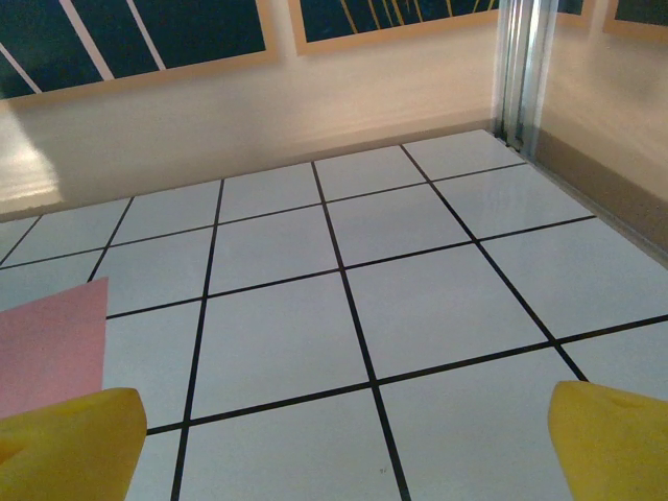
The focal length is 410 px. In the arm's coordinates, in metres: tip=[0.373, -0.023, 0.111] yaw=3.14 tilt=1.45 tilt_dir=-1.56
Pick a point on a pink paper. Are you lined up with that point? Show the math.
Pink paper: pixel (52, 336)
Where the gripper would land if lowered straight down: below the picture
Error right in the picture: about -0.212 m
Error up in the picture: about 0.146 m
Picture right, in the arm's axes = (cos(yaw), sin(yaw)) = (cos(3.14), sin(3.14)) = (-1.000, 0.002)
Picture up, in the arm's axes = (-sin(yaw), cos(yaw)) = (-0.002, -1.000)
Move = error right * picture right + error up * picture up = -0.212 * (-1.000, 0.002) + 0.146 * (-0.002, -1.000) = (0.212, -0.146) m
Target = tip + move = (0.373, -0.023) + (0.212, -0.146) = (0.585, -0.169) m
Length of the move = sqrt(0.212^2 + (-0.146)^2) = 0.257 m
Lined up (within 0.02 m)? 0.257 >= 0.02, so no
